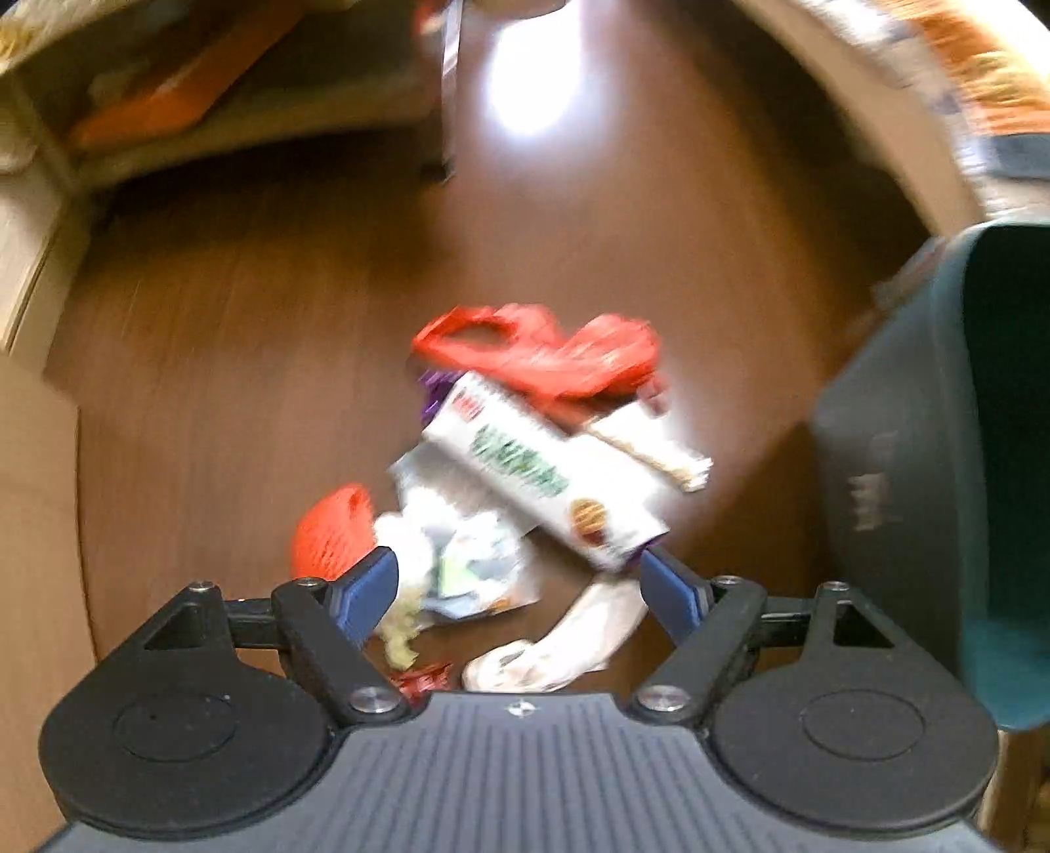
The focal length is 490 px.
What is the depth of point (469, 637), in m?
0.338
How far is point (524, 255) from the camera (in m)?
0.459
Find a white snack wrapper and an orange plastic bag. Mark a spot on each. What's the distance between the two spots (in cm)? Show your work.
White snack wrapper: at (508, 445), depth ≈ 31.6 cm
Orange plastic bag: at (614, 353), depth ≈ 35.7 cm
Offset across the image ≈ 10.2 cm
Depth offset = 35.7 - 31.6 = 4.1 cm
Distance = sqrt(offset across the image^2 + depth offset^2) = sqrt(10.2^2 + 4.1^2) = 11.0 cm
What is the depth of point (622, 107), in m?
0.577
